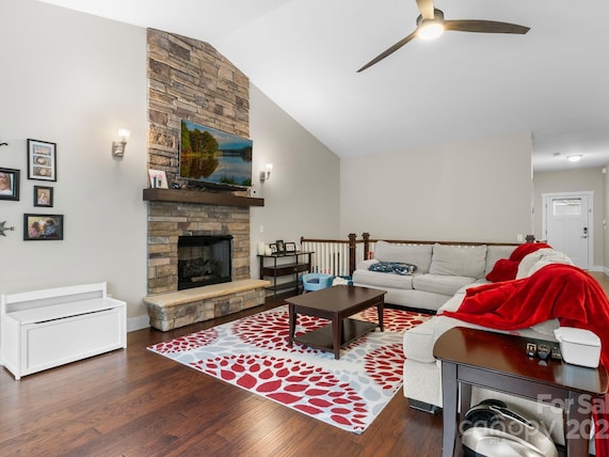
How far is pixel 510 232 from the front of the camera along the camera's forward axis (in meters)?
5.53

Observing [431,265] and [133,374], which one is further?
[431,265]

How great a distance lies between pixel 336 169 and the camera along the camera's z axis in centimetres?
723

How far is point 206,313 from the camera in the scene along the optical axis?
4224mm

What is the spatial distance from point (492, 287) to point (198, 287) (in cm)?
345

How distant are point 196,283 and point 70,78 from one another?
2.60 meters

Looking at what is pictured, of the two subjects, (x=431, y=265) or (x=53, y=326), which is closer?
(x=53, y=326)

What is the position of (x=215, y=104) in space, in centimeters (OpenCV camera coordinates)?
(-122, -171, 484)

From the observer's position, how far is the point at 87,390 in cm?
253

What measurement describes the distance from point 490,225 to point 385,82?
2.87m

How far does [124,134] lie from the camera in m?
3.70

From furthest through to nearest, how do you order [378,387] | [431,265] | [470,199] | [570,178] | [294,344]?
[570,178] → [470,199] → [431,265] → [294,344] → [378,387]

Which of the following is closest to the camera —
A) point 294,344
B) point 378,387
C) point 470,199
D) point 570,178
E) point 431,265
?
point 378,387

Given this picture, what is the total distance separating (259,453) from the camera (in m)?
1.81

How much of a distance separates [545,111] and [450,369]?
4.76 m

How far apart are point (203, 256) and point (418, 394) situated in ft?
11.4

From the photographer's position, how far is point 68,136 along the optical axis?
343cm

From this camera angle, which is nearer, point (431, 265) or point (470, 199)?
point (431, 265)

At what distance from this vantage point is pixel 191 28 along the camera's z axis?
420 cm

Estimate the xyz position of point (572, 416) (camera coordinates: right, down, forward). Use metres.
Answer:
(0.96, 0.67, 1.25)

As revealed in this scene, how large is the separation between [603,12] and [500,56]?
0.91 metres

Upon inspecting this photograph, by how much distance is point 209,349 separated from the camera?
3.26 metres

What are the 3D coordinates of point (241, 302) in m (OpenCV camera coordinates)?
(-0.84, 0.99, 4.67)
